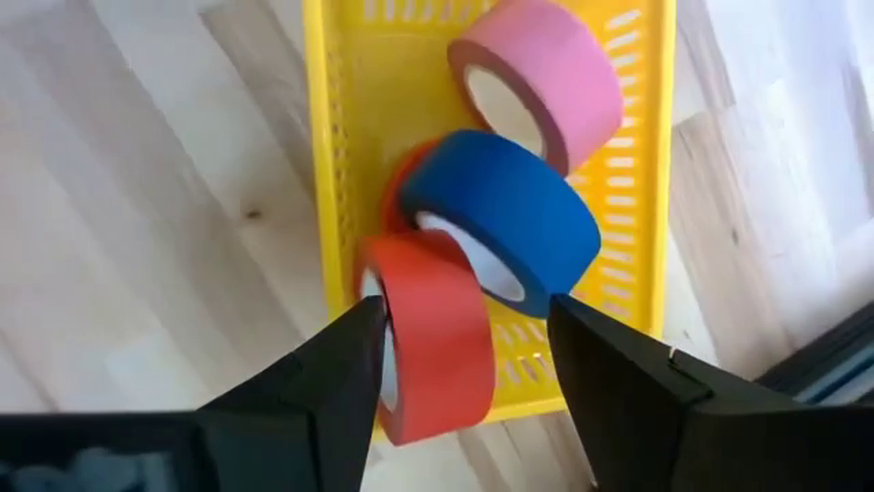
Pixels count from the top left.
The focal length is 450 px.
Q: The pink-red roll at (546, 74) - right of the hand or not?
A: Yes
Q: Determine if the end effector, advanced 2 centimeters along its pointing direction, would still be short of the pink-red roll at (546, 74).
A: Yes
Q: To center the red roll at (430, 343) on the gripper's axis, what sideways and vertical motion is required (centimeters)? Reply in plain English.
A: About 1 centimeter left and 0 centimeters down.
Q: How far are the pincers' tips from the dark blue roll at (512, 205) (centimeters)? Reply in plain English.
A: 3 centimeters in a straight line.
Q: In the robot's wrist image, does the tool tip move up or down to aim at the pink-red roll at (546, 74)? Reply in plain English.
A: Up, in the image.
